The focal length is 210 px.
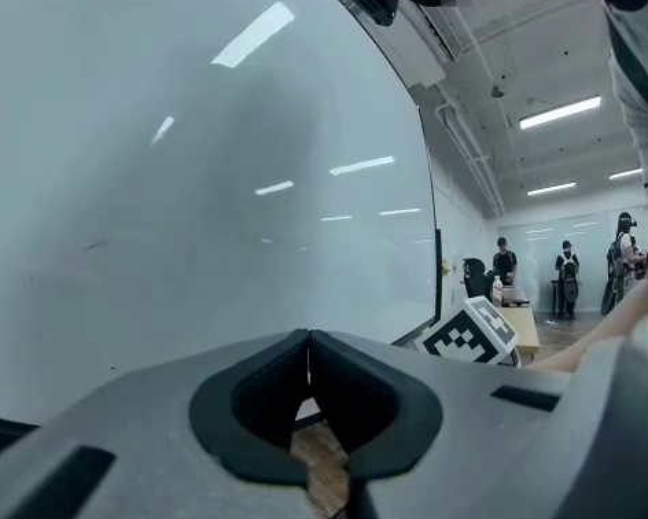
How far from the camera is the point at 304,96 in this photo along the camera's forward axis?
0.726ft

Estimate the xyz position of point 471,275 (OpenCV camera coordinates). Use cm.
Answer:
(138.0, 18.4, 177.7)

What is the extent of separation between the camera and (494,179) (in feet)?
11.03

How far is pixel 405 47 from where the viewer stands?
46.70 inches

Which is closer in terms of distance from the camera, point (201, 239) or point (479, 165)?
point (201, 239)

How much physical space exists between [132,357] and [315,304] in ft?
0.60

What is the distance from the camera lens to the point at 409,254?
491mm

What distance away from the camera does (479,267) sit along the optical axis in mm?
1685

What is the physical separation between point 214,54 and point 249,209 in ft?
0.54

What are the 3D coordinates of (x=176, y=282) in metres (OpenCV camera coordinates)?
(-0.106, 0.020, 0.130)

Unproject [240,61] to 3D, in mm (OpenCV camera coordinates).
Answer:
(-85, -208, 148)

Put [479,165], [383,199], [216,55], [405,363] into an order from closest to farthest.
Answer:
[405,363] < [216,55] < [383,199] < [479,165]

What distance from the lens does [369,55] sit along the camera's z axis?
1.339 feet

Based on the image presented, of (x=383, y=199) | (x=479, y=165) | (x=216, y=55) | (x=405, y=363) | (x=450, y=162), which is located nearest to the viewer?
(x=405, y=363)

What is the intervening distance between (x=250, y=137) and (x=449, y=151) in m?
4.21

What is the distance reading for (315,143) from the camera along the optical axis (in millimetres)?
239

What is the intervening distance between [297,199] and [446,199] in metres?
3.17

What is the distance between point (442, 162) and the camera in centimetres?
281.0

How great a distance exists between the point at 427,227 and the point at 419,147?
29.9 centimetres

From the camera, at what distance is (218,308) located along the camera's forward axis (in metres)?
0.16

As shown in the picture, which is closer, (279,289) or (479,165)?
(279,289)

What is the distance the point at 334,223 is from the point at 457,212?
11.544 feet

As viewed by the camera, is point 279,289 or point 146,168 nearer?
point 146,168
